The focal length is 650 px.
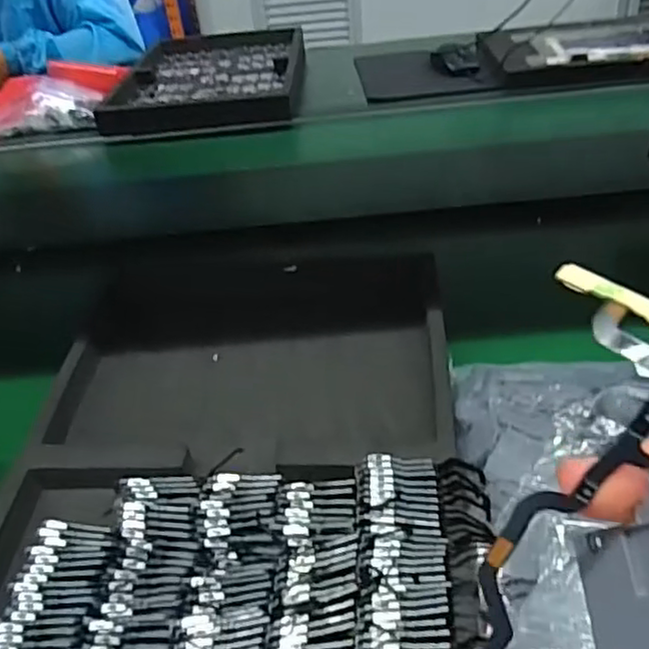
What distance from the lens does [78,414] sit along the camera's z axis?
50.2 centimetres

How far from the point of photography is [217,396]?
502 mm

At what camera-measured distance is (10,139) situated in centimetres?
101.9

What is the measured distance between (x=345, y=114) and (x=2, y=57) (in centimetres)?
68.7

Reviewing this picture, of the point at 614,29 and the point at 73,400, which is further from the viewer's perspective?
the point at 614,29

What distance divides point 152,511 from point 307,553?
0.10 m

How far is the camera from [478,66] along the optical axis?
102.6 cm

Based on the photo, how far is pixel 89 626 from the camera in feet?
1.15

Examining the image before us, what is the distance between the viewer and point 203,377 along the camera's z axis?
0.52m

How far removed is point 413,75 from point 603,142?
365 millimetres

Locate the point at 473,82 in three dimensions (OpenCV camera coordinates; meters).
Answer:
(0.232, -0.378, 1.012)

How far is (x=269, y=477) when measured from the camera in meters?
0.41

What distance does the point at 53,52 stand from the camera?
3.918 ft

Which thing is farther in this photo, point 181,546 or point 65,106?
point 65,106

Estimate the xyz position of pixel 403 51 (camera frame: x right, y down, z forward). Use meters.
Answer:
(0.139, -0.481, 1.143)

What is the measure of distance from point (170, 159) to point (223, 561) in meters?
0.73

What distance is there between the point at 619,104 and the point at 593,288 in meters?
0.91

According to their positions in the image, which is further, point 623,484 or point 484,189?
point 484,189

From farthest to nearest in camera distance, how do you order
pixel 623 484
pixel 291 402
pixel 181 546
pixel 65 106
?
pixel 65 106
pixel 291 402
pixel 181 546
pixel 623 484

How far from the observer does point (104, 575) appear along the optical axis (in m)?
0.38

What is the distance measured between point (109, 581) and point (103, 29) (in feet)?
3.81

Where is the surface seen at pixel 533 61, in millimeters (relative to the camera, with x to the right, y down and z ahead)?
(313, -395, 973)

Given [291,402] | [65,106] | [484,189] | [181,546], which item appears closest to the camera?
[181,546]
